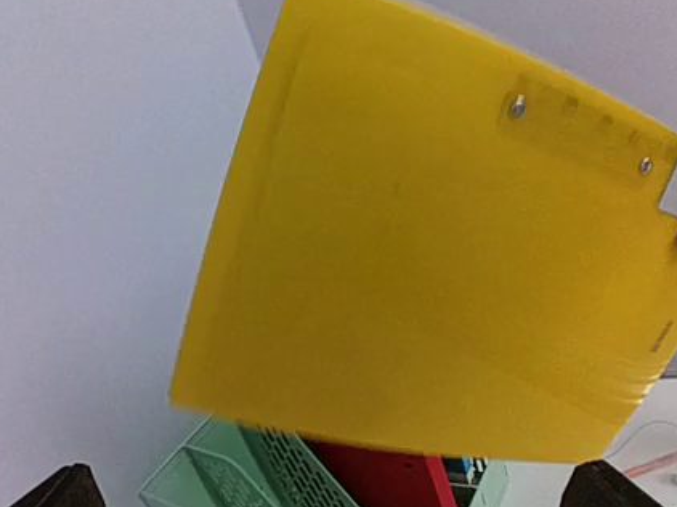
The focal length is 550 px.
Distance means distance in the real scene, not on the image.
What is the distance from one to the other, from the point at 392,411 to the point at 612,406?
0.565ft

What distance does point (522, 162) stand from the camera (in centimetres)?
25.1

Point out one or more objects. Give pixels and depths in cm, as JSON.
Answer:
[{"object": "file", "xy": [461, 283], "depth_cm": 27.8}]

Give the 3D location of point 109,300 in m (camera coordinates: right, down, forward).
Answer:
(-0.284, 0.061, 0.639)

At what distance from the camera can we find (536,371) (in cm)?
31.8

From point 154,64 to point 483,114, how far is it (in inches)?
23.98

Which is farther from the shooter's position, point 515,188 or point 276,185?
point 515,188

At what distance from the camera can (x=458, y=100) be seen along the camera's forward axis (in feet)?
0.767

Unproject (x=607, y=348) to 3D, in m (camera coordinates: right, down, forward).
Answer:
(0.175, 0.064, 0.325)

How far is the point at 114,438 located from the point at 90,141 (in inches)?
14.73

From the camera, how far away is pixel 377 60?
220mm

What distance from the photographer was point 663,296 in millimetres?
310

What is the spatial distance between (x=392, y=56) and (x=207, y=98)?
0.634 m

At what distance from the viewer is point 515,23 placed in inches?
26.61

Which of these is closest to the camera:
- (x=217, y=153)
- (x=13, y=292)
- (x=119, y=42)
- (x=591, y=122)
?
(x=591, y=122)

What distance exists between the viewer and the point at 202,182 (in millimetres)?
781

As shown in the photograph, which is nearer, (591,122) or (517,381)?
(591,122)

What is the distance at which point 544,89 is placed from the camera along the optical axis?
0.769 ft
